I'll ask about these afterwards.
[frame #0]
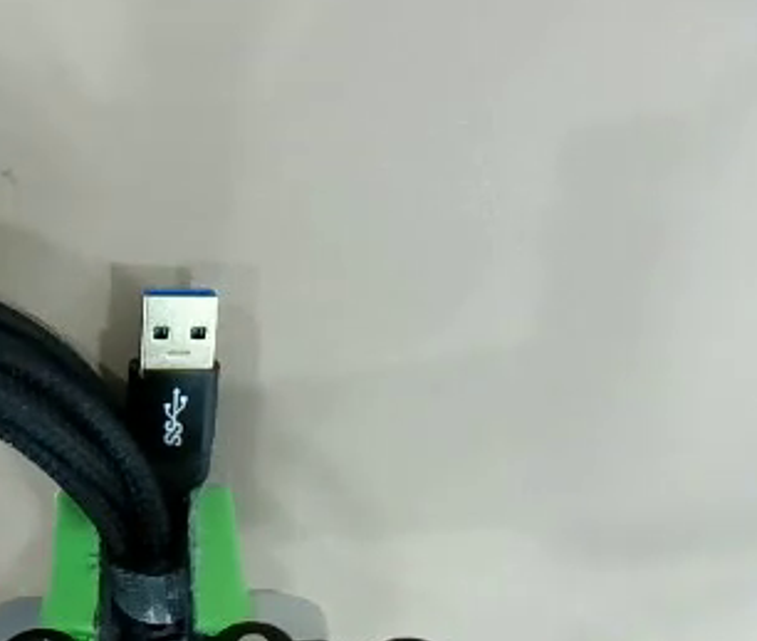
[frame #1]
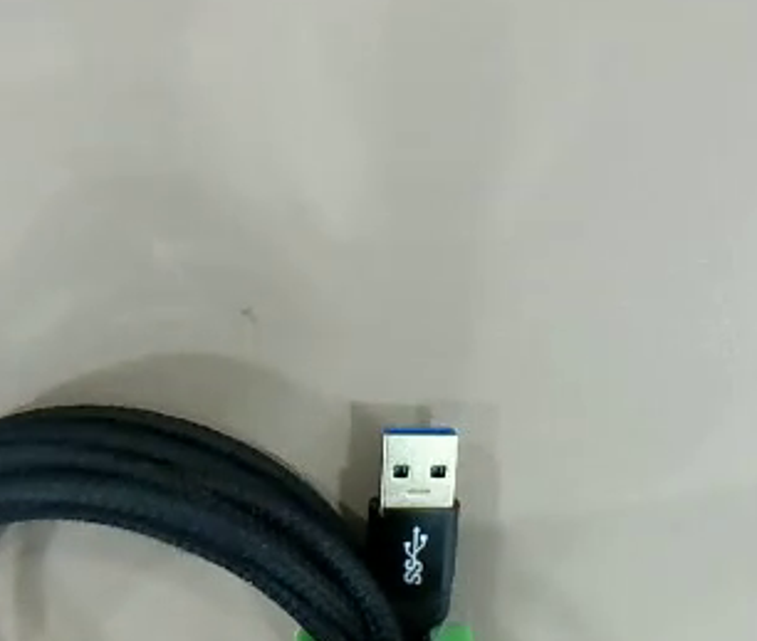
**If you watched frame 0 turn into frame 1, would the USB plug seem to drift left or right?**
right

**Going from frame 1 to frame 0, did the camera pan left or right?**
right

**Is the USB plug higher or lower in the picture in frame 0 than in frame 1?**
higher

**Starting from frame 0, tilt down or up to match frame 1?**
up

